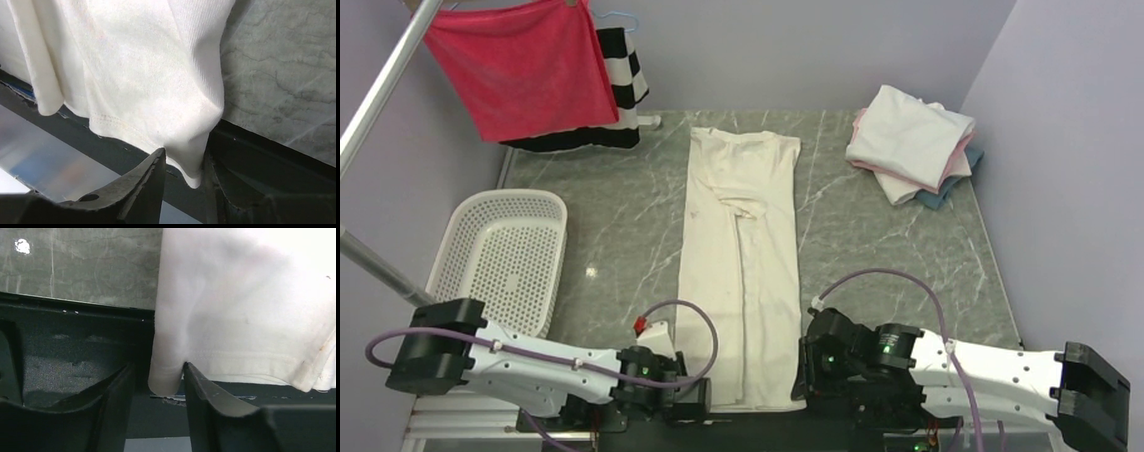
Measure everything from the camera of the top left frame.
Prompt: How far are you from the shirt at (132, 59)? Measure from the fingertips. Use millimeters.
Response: Approx. 63 millimetres.

